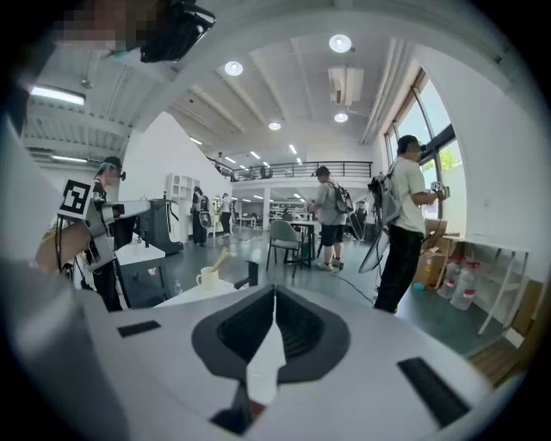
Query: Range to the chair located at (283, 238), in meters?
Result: From the lens, the chair located at (283, 238) is about 1.71 m away.
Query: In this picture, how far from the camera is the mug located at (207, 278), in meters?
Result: In camera coordinates, the mug located at (207, 278) has a depth of 0.53 m.
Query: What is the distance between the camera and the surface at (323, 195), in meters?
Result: The scene depth at the surface at (323, 195) is 1.80 m.
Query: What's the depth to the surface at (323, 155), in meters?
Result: The surface at (323, 155) is at a depth of 5.96 m.
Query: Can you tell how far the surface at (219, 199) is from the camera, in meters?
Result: In camera coordinates, the surface at (219, 199) has a depth of 4.57 m.
